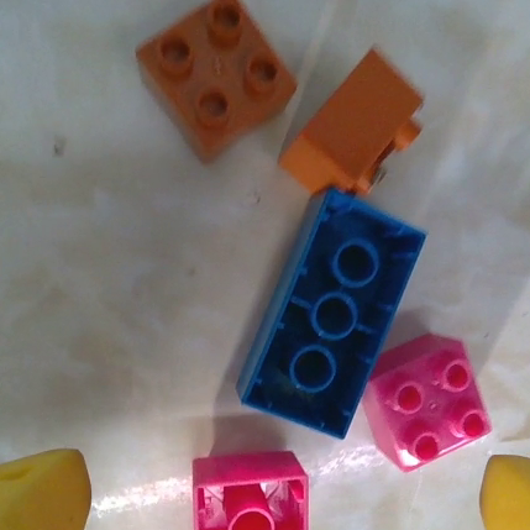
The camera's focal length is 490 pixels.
When swapping the pink brick at pixel [428, 402] and the blue brick at pixel [332, 315], which object travels toward the left of the frame: the blue brick at pixel [332, 315] or the pink brick at pixel [428, 402]?
The pink brick.

To have a horizontal scan of the image reach the blue brick at pixel [332, 315] before the pink brick at pixel [428, 402], should it begin at the right or left edge?
Left.

Sweeping upward from the bottom border of the picture, would the blue brick at pixel [332, 315] be reached before the orange brick at pixel [215, 74]?
Yes.

